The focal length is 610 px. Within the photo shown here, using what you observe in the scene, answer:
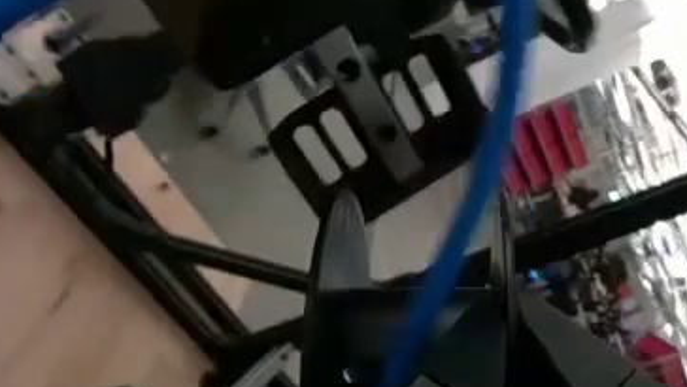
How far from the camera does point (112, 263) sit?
74.8 centimetres

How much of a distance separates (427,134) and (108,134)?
0.545 metres

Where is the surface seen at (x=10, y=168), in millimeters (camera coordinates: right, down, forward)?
(-332, -24, 679)

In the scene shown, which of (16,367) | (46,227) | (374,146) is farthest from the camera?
(46,227)

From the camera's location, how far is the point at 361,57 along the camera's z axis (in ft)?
0.560

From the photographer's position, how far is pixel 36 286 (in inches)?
25.45

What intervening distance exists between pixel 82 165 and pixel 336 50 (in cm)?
64.6

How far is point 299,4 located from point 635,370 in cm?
10.9

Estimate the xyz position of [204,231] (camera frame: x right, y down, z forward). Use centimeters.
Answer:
(-19.4, 5.5, 91.9)

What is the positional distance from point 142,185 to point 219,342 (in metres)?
0.226

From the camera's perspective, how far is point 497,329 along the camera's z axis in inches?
3.31

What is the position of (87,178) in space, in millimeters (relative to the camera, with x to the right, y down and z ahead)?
(-283, -16, 744)

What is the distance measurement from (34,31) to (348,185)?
68.6 cm

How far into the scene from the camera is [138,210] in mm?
792

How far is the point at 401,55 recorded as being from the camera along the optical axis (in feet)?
0.580

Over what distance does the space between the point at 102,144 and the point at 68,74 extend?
0.484 ft

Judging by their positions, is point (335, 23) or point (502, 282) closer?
point (502, 282)

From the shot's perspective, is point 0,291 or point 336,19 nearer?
point 336,19

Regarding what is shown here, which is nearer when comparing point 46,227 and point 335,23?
point 335,23

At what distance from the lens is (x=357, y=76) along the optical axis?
0.174 m

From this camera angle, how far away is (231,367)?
82.9cm

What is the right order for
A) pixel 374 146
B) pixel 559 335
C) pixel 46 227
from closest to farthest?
pixel 559 335, pixel 374 146, pixel 46 227

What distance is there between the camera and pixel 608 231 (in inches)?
25.55
